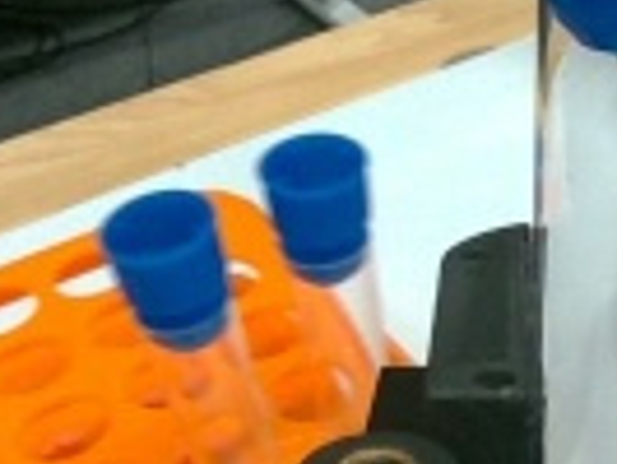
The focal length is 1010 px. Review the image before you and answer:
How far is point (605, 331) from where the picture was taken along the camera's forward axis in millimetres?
77

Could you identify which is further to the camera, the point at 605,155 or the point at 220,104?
the point at 220,104

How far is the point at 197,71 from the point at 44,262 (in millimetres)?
1576

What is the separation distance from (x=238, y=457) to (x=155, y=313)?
36 mm

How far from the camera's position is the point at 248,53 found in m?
1.838

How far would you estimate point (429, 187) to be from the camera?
0.349m

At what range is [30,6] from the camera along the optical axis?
6.790ft

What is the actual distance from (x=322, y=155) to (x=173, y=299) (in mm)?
31

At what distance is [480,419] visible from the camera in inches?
2.86

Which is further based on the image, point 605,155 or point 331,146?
point 331,146

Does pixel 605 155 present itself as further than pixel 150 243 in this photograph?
No

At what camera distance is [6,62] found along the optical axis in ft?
6.250

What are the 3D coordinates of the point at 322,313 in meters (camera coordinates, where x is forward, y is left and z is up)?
(0.165, -0.003, -0.013)

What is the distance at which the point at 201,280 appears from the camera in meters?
0.145

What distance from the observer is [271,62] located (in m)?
0.480

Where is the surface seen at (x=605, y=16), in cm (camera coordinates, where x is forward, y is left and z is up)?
(6.5, -2.0, 1.4)

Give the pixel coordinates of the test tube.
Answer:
(614, 327)

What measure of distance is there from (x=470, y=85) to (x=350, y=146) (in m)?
0.256
